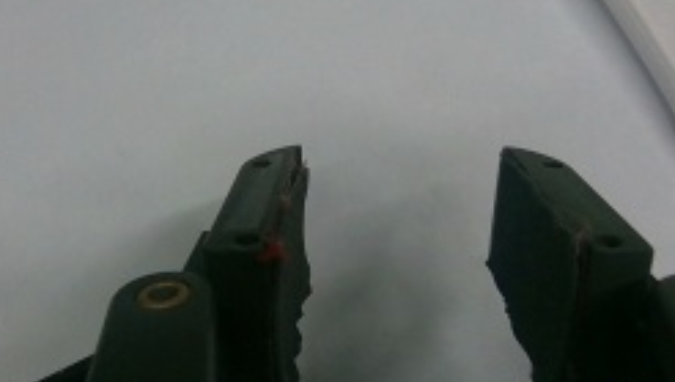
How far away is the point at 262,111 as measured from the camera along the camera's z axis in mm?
146

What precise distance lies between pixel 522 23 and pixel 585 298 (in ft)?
0.35

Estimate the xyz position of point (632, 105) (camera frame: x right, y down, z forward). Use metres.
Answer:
(0.077, -0.022, 0.153)

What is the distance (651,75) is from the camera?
0.515 ft

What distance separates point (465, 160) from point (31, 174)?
101 mm

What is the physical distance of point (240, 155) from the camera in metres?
0.14

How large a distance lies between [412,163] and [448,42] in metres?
0.04

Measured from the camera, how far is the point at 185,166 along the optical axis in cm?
13.9

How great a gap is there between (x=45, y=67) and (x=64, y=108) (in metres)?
0.01

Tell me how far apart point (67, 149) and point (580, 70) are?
13.1 cm

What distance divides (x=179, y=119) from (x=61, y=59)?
0.117 feet

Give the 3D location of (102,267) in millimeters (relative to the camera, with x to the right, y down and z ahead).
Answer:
(-50, 16, 129)

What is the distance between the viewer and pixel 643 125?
0.15 metres

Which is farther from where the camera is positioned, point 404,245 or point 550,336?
point 404,245

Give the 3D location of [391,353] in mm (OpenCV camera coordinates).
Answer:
(11, 34, 125)

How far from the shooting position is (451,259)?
0.436 feet

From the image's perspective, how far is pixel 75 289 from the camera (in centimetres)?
12.7

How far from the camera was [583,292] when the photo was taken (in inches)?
2.90

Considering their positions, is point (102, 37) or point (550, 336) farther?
point (102, 37)

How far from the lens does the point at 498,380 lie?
0.405 feet
